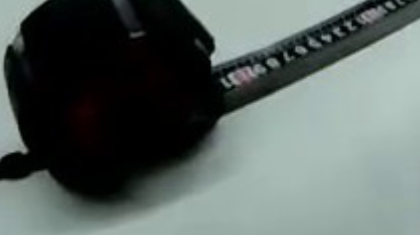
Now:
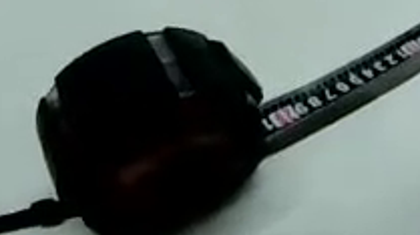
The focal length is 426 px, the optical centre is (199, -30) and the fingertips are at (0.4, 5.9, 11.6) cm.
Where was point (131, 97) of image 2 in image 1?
[90, 44]
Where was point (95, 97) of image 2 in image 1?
[56, 43]
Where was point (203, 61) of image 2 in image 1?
[155, 8]
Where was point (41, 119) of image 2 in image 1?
[8, 67]
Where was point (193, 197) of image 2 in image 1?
[153, 149]
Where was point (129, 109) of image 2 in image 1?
[85, 49]
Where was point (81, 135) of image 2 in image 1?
[44, 81]
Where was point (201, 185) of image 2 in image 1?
[160, 137]
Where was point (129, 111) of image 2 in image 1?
[85, 50]
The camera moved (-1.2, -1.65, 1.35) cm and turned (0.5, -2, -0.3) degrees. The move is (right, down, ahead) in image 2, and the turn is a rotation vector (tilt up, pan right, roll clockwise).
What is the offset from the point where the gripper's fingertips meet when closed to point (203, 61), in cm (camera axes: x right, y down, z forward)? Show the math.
In image 1: (155, 8)
Lens distortion: small
Without the rotation = (155, 8) rotated by (-0.5, 2, 0.3) degrees = (170, 11)
Parallax in y = 11 − 61 = -50 px
Pixels from centre = 11 − (-30) = 41 px
Depth = (focal length × move down − pixels from centre × move ahead) ÷ parallax = (426 × (-1.65) − 41 × 1.35) ÷ (-50) = (-702.9 − 55.35) ÷ (-50) = -758.25 ÷ (-50) = 15.2 cm
Right of the camera = (x − centre x) × depth ÷ focal length = (203 − 199) × 15.2 ÷ 426 = 0.1 cm
Down from the camera = (y − centre y) × depth ÷ focal length = (61 − (-30)) × 15.2 ÷ 426 = 3.2 cm
Offset = (right, down, depth) − fingertips = (0.1, 3.2, 15.2) − (0.4, 5.9, 11.6) = (-0.3, -2.7, 3.6) cm
Between the fingers? no
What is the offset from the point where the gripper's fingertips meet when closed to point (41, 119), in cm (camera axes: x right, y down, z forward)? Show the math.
In image 1: (8, 67)
Lens distortion: too large to triangulate
Depth ≈ 14.5 cm
Right of the camera ≈ -5.9 cm
Down from the camera ≈ 5.6 cm
Offset = (right, down, depth) − fingertips = (-5.9, 5.6, 14.5) − (0.4, 5.9, 11.6) = (-6.3, -0.3, 2.9) cm
Between the fingers? no
